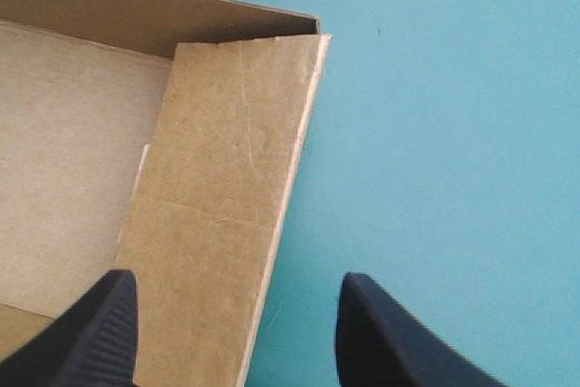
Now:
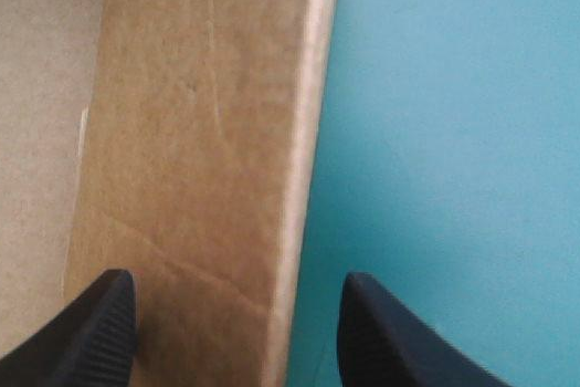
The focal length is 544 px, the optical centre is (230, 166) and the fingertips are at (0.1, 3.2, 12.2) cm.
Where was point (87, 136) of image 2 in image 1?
[148, 159]
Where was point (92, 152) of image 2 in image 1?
[152, 167]
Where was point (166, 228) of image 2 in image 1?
[213, 204]
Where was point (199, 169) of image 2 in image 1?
[238, 178]
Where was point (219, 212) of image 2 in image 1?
[249, 196]
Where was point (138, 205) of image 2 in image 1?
[192, 194]
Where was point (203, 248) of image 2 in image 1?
[238, 210]
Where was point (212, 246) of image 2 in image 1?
[244, 209]
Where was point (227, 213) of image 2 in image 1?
[253, 196]
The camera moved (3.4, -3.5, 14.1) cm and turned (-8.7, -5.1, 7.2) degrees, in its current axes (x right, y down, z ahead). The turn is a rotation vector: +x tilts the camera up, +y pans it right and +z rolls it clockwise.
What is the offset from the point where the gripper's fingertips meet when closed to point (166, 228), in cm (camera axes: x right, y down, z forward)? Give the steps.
Match in image 1: (213, 204)
Lens distortion: small
With the camera's turn undone = (213, 204) rotated by (8.7, 5.1, -7.2) degrees = (261, 120)
Parallax in y = 120 - 228 = -108 px
Pixels from centre = 120 - 166 = -46 px
Depth = (focal length * move down - pixels from centre * move ahead) / parallax = (544 * (-3.5) - (-46) * 14.1) / (-108) = (-1904 - (-648.6)) / (-108) = -1255.4 / (-108) = 11.6 cm
Right of the camera = (x - centre x) * depth / focal length = (166 - 230) * 11.6 / 544 = -1.4 cm
Down from the camera = (y - centre y) * depth / focal length = (228 - 166) * 11.6 / 544 = 1.3 cm
From the fingertips = (right, down, depth) - fingertips = (-1.4, 1.3, 11.6) - (0.1, 3.2, 12.2) = (-1.5, -1.9, -0.6) cm
Between the fingers? no
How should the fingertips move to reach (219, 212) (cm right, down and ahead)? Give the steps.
Match in image 1: (249, 196)
Lens distortion: small
With the camera's turn undone = (249, 196) rotated by (8.7, 5.1, -7.2) degrees = (296, 108)
Parallax in y = 108 - 212 = -104 px
Pixels from centre = 108 - 166 = -58 px
Depth = (focal length * move down - pixels from centre * move ahead) / parallax = (544 * (-3.5) - (-58) * 14.1) / (-104) = (-1904 - (-817.8)) / (-104) = -1086.2 / (-104) = 10.4 cm
Right of the camera = (x - centre x) * depth / focal length = (219 - 230) * 10.4 / 544 = -0.2 cm
Down from the camera = (y - centre y) * depth / focal length = (212 - 166) * 10.4 / 544 = 0.9 cm
From the fingertips = (right, down, depth) - fingertips = (-0.2, 0.9, 10.4) - (0.1, 3.2, 12.2) = (-0.3, -2.3, -1.8) cm
Between the fingers? no
